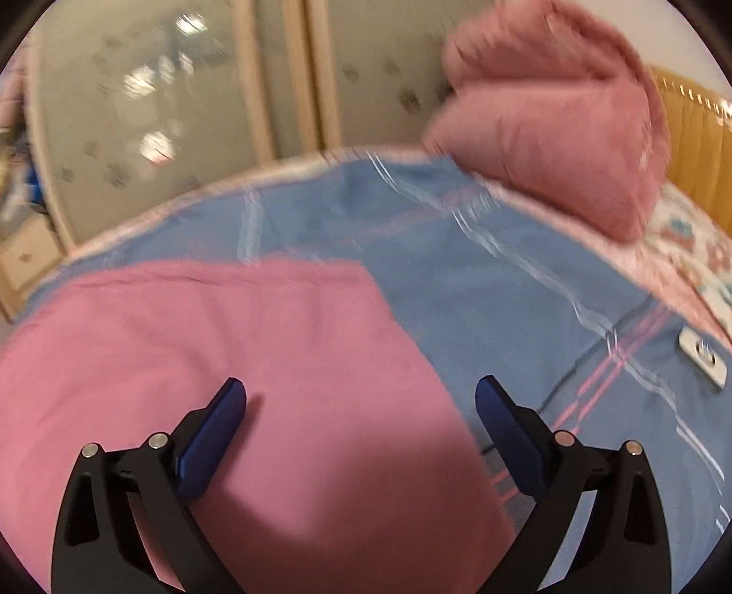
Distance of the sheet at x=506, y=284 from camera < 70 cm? yes
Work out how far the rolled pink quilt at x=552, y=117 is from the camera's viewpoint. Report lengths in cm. Maybe 37 cm.
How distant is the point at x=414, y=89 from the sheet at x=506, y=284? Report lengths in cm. Roughly 90 cm in a straight line.
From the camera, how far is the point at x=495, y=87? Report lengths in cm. Maybe 50 cm.
